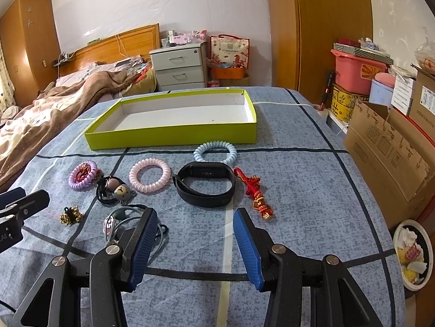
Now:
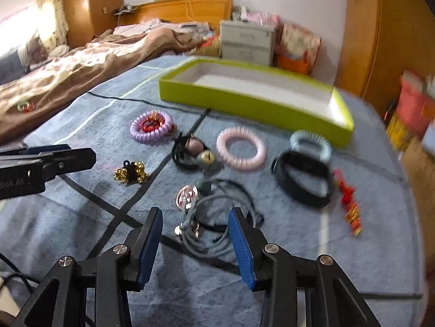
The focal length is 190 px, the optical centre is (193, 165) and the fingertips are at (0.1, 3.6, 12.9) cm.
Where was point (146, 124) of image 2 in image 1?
[79, 174]
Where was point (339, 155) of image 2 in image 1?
[247, 151]
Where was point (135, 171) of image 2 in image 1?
[73, 214]
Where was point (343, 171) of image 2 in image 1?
[250, 165]
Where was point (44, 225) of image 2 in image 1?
[22, 267]
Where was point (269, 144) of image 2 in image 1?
[175, 163]
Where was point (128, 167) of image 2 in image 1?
[68, 212]
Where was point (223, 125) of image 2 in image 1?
[137, 159]
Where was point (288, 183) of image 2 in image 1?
[186, 193]
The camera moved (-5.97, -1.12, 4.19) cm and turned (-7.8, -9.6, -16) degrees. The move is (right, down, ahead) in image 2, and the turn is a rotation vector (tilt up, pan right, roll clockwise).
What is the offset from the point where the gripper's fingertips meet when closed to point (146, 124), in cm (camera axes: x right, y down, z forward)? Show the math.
Same point in image 1: (79, 174)
Lens distortion: too large to triangulate
Depth ≈ 21.1 cm
Right of the camera ≈ -5.4 cm
Down from the camera ≈ -4.7 cm
Offset = (right, down, depth) - fingertips = (-5.4, -4.7, 21.1) - (0.1, 3.6, 12.9) = (-5.5, -8.3, 8.2) cm
Between the fingers? no
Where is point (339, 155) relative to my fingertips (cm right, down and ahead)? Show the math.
Same point in image 1: (247, 151)
Lens distortion: too large to triangulate
Depth ≈ 17.7 cm
Right of the camera ≈ 17.4 cm
Down from the camera ≈ -1.2 cm
Offset = (right, down, depth) - fingertips = (17.4, -1.2, 17.7) - (0.1, 3.6, 12.9) = (17.3, -4.8, 4.8) cm
Between the fingers? no
